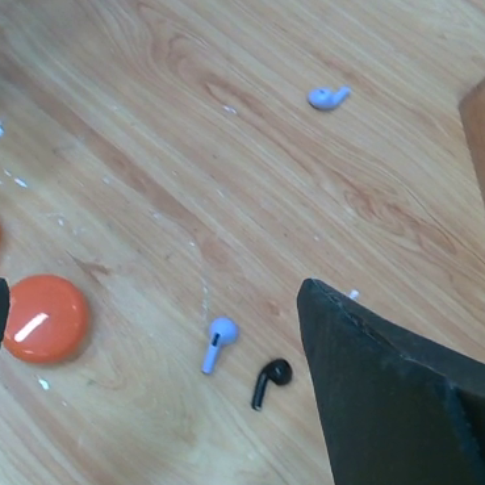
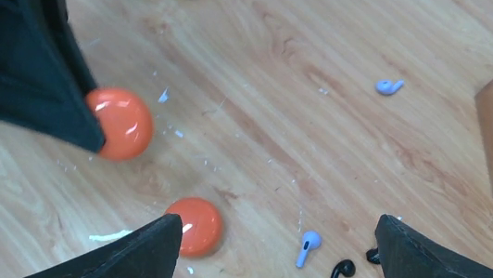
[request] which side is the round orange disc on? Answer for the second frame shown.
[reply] left
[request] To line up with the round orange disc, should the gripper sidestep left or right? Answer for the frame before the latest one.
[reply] left
